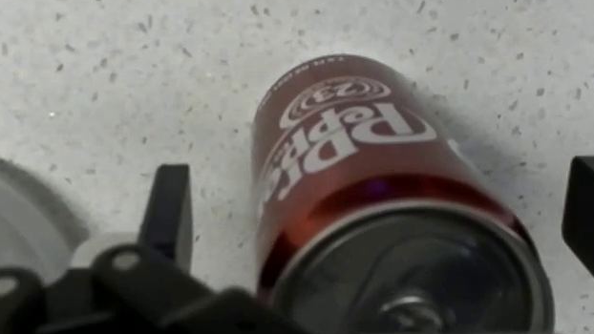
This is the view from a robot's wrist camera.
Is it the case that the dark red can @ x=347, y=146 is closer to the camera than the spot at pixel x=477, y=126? yes
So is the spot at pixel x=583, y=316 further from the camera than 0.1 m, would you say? yes
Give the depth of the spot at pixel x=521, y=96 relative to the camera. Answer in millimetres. 231
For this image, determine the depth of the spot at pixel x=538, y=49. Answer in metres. 0.225
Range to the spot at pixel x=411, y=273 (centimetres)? 13.2
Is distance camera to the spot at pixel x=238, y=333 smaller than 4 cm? no
